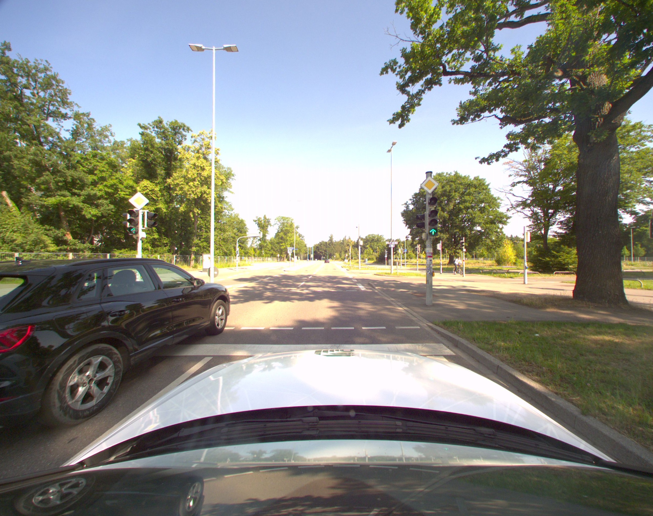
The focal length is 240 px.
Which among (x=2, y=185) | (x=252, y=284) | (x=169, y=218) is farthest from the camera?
(x=169, y=218)

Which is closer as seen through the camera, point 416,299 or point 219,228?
point 416,299

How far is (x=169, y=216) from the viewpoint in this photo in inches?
1359

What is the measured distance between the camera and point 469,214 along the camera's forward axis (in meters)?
45.0

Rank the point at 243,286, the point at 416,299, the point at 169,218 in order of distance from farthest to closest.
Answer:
the point at 169,218, the point at 243,286, the point at 416,299

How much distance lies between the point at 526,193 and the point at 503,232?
84.0ft

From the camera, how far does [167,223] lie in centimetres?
3460

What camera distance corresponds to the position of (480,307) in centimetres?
731

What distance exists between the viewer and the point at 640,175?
17.7 m

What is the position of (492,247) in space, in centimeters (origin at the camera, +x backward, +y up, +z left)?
(-4803, 178, -3176)

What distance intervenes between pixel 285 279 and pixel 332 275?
496 cm

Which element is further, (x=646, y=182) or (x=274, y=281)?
(x=646, y=182)

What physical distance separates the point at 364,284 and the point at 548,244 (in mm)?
21378

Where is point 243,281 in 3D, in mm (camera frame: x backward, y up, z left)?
(-17544, -1790, 6249)

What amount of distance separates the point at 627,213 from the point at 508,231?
28088 millimetres

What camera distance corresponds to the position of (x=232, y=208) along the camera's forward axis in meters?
56.4

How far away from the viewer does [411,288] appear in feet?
39.1

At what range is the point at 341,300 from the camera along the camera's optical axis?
29.1 ft

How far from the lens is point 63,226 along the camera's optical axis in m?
22.4

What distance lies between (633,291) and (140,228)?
48253 millimetres

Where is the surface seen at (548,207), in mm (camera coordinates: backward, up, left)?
(-22292, 4435, -19814)

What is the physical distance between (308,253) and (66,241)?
180ft

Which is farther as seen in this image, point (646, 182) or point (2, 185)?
point (2, 185)
